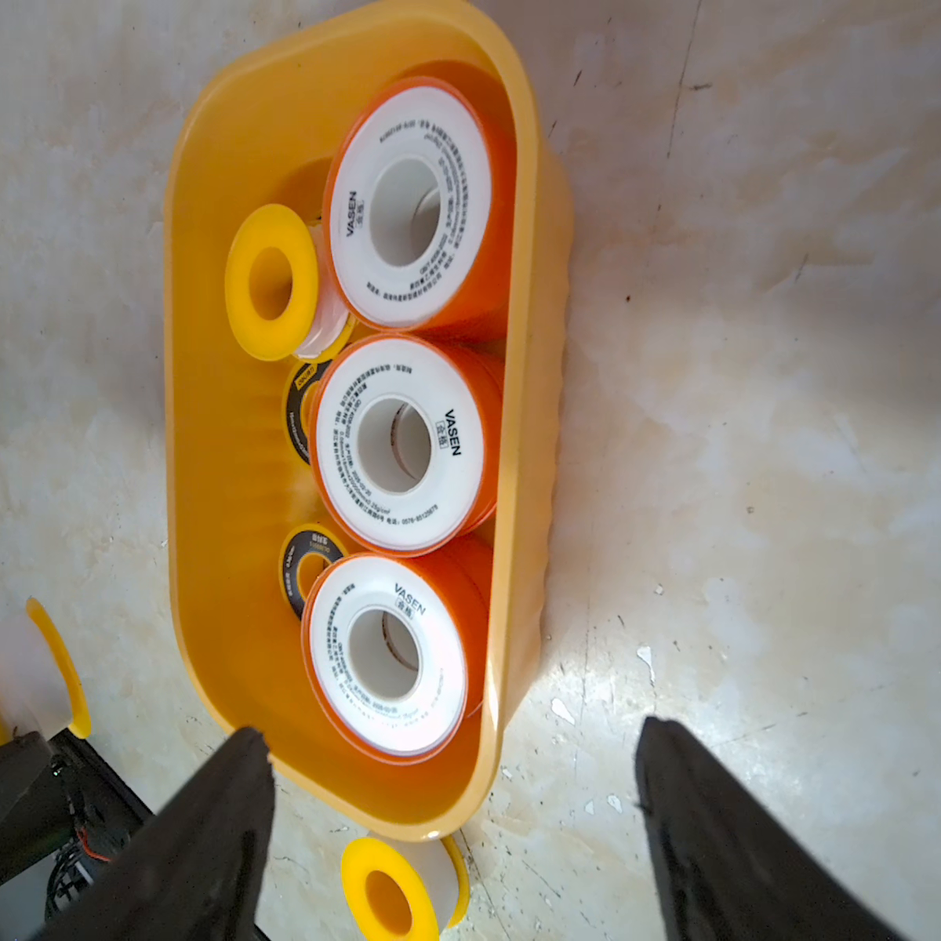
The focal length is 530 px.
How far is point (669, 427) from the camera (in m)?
0.184
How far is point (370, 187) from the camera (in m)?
0.180
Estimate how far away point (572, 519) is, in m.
0.205
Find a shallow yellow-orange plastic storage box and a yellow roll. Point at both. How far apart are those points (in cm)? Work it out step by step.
Shallow yellow-orange plastic storage box: at (277, 109), depth ~ 20.1 cm
Yellow roll: at (403, 880), depth ~ 23.4 cm
Offset in the image plane ~ 30.2 cm
Depth offset = 23.4 - 20.1 = 3.3 cm
Total distance = sqrt(offset in the image plane**2 + depth offset**2) = sqrt(30.2**2 + 3.3**2) = 30.4 cm
